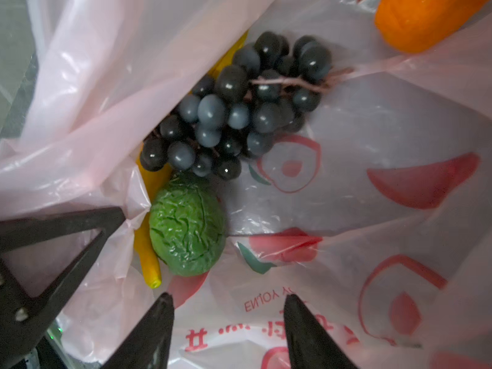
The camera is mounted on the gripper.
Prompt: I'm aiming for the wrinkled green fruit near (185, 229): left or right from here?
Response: Going by the photo, left.

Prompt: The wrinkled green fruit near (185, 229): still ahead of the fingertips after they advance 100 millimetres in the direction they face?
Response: no

